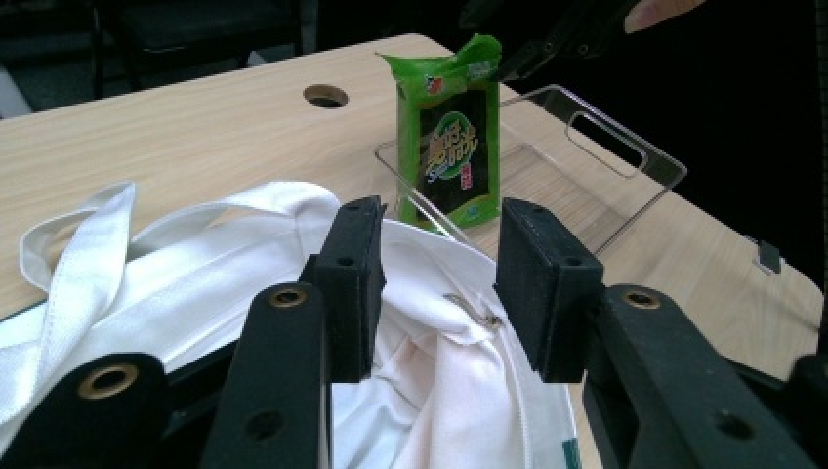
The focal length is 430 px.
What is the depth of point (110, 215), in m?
0.22
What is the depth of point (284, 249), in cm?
21.1
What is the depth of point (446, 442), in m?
0.21
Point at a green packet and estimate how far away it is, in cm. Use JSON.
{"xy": [446, 86], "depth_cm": 29.5}
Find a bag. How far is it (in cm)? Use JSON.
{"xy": [452, 407], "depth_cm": 22.0}
